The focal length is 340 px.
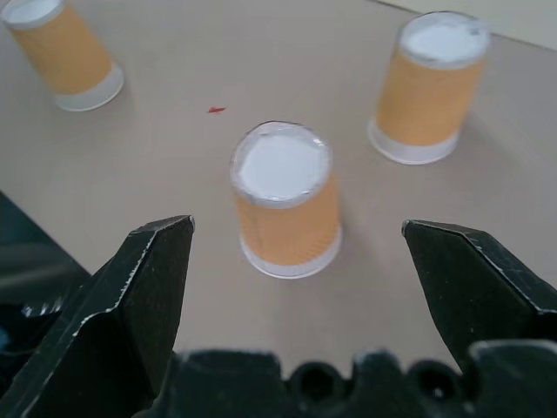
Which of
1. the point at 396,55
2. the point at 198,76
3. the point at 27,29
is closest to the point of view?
the point at 396,55

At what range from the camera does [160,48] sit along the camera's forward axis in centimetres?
37.4

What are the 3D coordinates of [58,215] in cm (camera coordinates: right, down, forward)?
(-17.3, 0.7, 27.4)

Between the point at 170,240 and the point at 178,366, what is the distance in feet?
0.120

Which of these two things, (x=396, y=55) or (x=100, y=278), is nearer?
(x=100, y=278)

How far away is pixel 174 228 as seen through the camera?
8.5cm

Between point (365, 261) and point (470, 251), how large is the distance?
0.160m

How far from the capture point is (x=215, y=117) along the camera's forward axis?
312 mm

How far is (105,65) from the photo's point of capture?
1.082 feet

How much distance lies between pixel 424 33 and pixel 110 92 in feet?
0.937

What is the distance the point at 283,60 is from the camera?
34.2 centimetres

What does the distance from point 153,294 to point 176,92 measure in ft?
0.997

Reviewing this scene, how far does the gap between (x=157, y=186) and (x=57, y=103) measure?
164 mm

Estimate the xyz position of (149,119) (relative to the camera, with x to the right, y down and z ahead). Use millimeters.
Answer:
(-116, -82, 319)

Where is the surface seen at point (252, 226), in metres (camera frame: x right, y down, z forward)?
(-0.012, 0.011, 0.200)

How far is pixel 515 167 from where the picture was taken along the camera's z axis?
0.822ft

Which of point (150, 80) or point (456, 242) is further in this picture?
point (150, 80)

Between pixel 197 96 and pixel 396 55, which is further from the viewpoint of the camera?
pixel 197 96

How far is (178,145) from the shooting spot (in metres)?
0.299

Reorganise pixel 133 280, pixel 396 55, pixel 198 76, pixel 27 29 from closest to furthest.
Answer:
1. pixel 133 280
2. pixel 396 55
3. pixel 27 29
4. pixel 198 76

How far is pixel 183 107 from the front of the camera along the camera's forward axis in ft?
1.059

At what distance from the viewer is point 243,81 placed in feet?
1.092

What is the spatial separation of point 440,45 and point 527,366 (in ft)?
0.700
